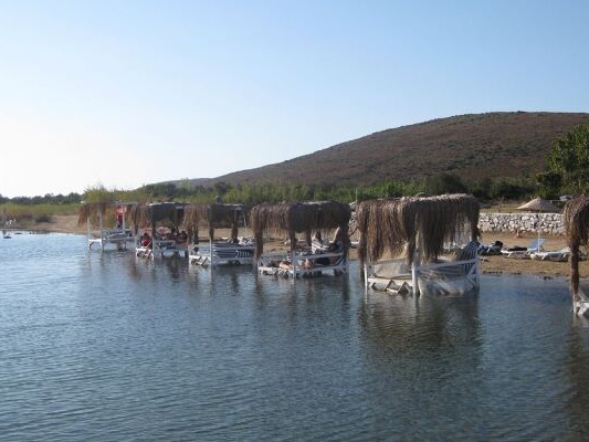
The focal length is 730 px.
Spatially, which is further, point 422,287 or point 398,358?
point 422,287

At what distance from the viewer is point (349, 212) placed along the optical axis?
26862mm

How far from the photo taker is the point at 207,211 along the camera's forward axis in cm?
3349

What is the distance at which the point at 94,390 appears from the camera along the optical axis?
12.4 metres

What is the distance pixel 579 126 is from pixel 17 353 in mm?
36123

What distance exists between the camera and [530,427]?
32.9 ft

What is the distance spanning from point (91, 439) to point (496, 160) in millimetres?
73771

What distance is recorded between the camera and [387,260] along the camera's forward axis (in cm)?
2270

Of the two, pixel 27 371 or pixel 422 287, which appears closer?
pixel 27 371

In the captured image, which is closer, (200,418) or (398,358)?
(200,418)

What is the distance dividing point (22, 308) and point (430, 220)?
1204 cm

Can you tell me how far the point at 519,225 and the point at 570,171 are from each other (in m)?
6.96

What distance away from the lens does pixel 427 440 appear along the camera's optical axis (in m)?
9.69

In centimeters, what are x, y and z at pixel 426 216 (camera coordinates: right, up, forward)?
(372, 14, 2055)

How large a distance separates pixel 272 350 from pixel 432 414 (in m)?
4.91

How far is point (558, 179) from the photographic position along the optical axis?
43.9 m

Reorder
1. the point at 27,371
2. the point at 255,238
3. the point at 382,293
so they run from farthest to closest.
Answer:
the point at 255,238 > the point at 382,293 > the point at 27,371

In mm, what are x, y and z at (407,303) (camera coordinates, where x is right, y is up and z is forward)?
(3140, -2294, 20236)

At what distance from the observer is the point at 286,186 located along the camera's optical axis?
65041 mm

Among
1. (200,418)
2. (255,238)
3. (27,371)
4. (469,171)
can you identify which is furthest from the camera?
(469,171)

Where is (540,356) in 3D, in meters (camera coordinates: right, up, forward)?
(4.68, -2.57, 13.73)

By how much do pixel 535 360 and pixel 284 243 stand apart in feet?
85.6

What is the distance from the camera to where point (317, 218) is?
26534 mm
